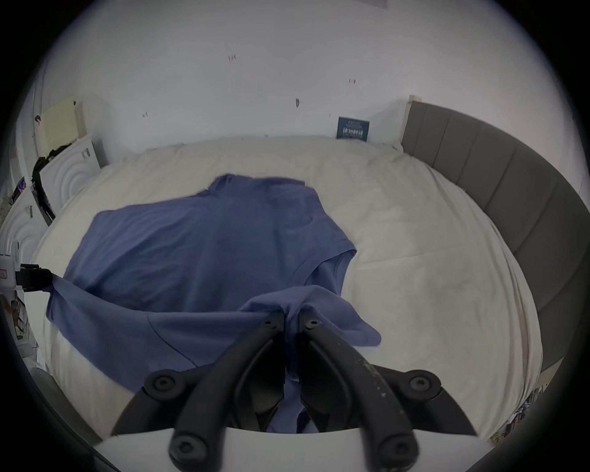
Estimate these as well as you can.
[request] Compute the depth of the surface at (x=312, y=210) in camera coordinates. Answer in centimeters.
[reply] approx. 29.8 cm
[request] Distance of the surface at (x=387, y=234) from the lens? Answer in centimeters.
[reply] approx. 27.7 cm
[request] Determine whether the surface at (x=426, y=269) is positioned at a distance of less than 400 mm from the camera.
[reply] yes
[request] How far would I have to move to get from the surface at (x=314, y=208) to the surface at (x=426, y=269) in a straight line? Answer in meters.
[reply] approx. 0.218 m
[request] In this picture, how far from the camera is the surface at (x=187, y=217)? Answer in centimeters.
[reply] approx. 29.2 cm
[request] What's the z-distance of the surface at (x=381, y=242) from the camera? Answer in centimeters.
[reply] approx. 26.4 cm
